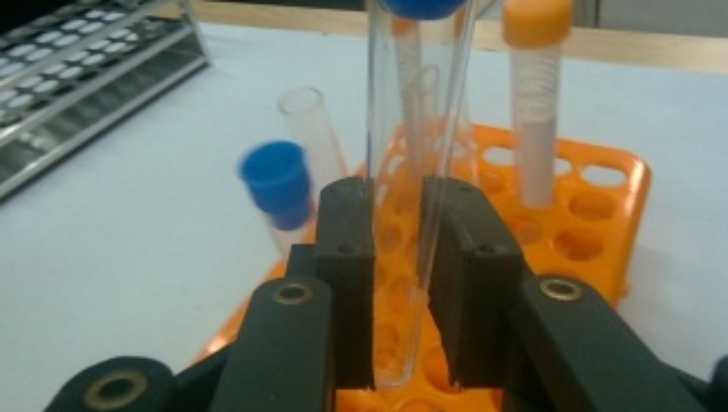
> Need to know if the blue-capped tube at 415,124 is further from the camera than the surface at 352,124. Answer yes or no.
No.
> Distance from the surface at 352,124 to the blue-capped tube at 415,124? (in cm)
Approximately 29.8 cm.
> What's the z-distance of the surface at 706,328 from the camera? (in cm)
Approximately 20.2 cm.
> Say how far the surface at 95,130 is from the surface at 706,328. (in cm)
Approximately 42.8 cm.
